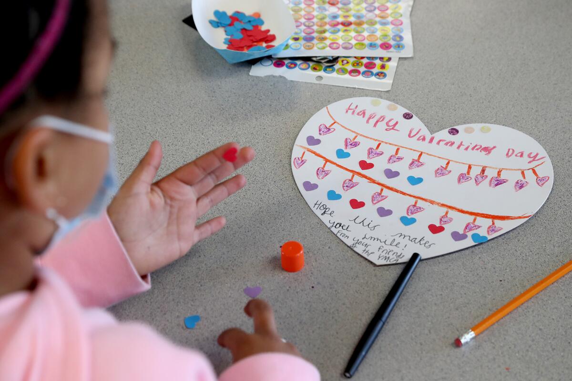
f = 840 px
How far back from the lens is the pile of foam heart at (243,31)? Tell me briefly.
The pile of foam heart at (243,31) sits about 81.5cm away.
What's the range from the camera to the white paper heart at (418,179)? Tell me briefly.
Around 69.0cm.
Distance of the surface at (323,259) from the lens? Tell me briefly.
Its depth is about 64.8cm.
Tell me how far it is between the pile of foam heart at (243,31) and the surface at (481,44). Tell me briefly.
Somewhere around 23.3cm.
